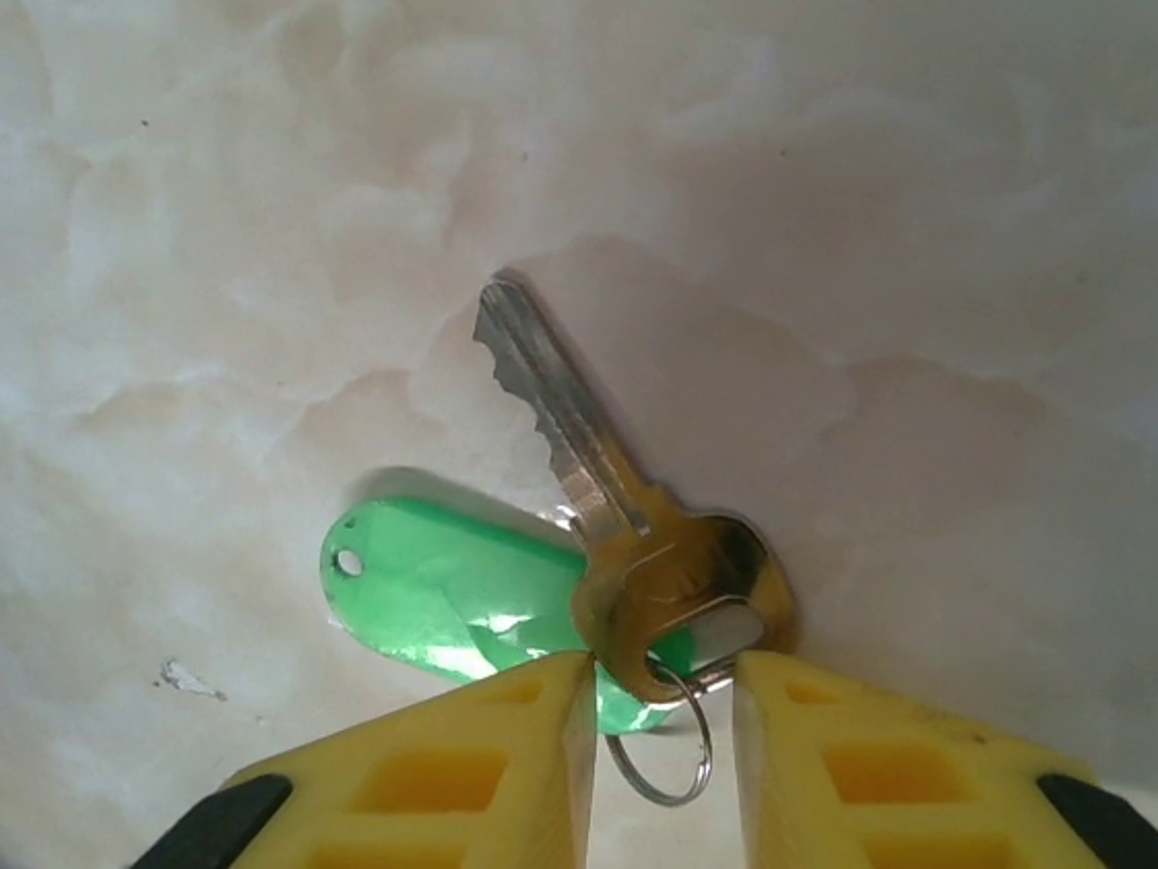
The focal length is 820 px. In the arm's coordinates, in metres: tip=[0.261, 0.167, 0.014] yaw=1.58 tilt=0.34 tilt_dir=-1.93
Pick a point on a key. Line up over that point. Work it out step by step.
Key: pixel (601, 486)
Where the gripper would land: (673, 675)
Error right in the picture ~ -0.010 m
Error up in the picture ~ 0.022 m
Picture right, in the arm's axes = (cos(yaw), sin(yaw)) = (cos(1.58), sin(1.58)) = (-0.009, 1.000)
Picture up, in the arm's axes = (-sin(yaw), cos(yaw)) = (-1.000, -0.009)
Move = error right * picture right + error up * picture up = -0.010 * (-0.009, 1.000) + 0.022 * (-1.000, -0.009) = (-0.022, -0.010) m
Target = tip + move = (0.261, 0.167) + (-0.022, -0.010) = (0.239, 0.157) m
Length of the move = sqrt((-0.022)**2 + (-0.010)**2) = 0.024 m
Lined up before the move (within 0.02 m)? 0.024 >= 0.02, so no
